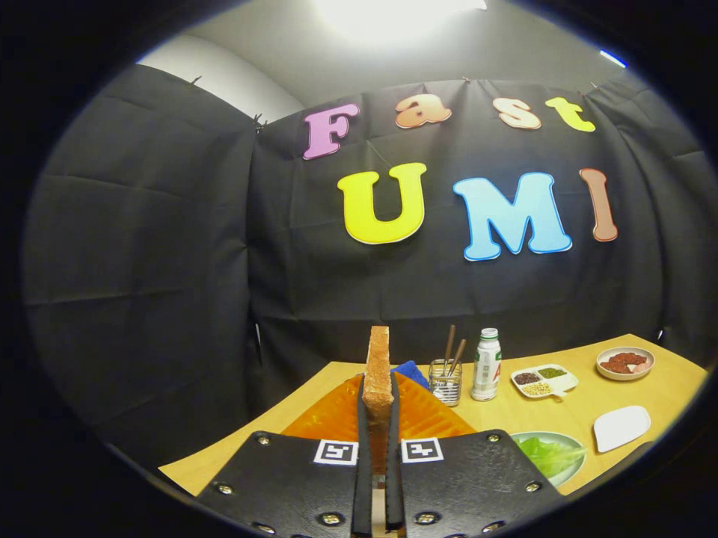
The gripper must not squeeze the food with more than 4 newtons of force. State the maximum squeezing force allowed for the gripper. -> 4 newtons
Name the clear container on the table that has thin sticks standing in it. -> A glass jar
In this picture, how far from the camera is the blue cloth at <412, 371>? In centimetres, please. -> about 52.0 centimeters
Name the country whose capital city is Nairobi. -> Kenya
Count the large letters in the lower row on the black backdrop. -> There are three letters in the lower row.
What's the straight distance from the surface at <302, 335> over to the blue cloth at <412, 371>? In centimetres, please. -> about 46.3 centimeters
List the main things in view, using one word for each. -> Table, bottle, jar, cloth, plates, lettuce, letters, curtain, gripper
